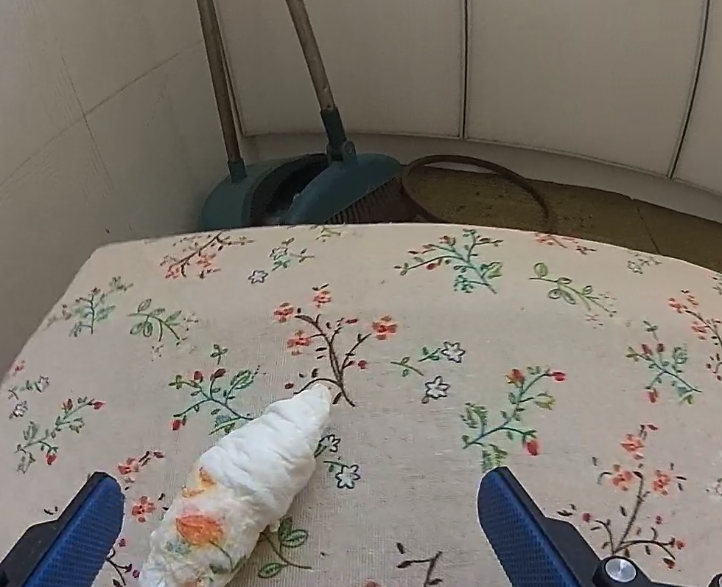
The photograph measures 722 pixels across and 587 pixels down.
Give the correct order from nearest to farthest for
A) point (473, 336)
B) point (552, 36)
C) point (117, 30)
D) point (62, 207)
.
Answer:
point (473, 336) < point (62, 207) < point (117, 30) < point (552, 36)

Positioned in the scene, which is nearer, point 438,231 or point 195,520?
point 195,520

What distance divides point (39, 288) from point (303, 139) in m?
0.542

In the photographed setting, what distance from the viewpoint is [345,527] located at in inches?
5.25

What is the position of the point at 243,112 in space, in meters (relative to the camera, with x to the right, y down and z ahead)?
(-0.200, -0.330, 0.753)

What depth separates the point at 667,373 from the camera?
170 millimetres

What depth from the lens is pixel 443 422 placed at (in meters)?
0.158

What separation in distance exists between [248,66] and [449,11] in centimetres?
33.8

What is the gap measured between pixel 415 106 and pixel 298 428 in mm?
679

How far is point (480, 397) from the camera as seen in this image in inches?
6.49

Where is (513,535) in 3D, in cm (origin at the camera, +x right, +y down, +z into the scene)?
(3.6, 5.2, 8.8)

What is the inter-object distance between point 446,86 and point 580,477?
66.4 cm

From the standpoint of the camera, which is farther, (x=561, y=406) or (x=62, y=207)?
(x=62, y=207)

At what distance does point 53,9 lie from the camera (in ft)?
1.036

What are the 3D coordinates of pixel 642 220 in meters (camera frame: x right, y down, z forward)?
(0.518, -0.147, 0.712)

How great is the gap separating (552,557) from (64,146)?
1.635 ft

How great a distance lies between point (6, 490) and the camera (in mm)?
144

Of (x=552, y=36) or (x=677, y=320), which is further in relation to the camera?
(x=552, y=36)

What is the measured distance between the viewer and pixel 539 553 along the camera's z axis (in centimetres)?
7.5

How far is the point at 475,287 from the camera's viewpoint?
20.1 cm

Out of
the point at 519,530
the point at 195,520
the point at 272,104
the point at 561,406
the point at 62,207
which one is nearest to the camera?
the point at 519,530

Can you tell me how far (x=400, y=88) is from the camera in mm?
686

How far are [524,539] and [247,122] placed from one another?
81.3 cm
